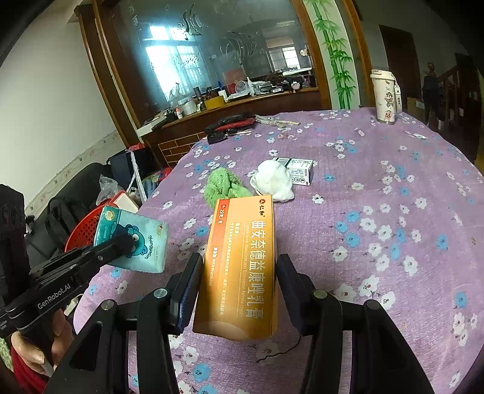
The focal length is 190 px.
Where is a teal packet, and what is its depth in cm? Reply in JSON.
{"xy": [147, 256], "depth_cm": 16.3}
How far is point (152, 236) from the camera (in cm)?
17.4
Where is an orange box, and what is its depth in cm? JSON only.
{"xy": [237, 296], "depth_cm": 9.8}
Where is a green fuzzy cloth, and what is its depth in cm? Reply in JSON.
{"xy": [224, 184], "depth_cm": 28.1}
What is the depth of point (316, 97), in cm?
71.2
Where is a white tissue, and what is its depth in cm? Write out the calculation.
Pixel: (273, 179)
Endpoints: (256, 172), (291, 188)
Size in pixels = sqrt((291 - 256)^2 + (188 - 172)^2) = 38 px
Real size: about 5.8 cm
Depth = focal length * real size / size in pixels = 190 * 5.8 / 38 = 29.0 cm
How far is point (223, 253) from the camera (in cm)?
11.9
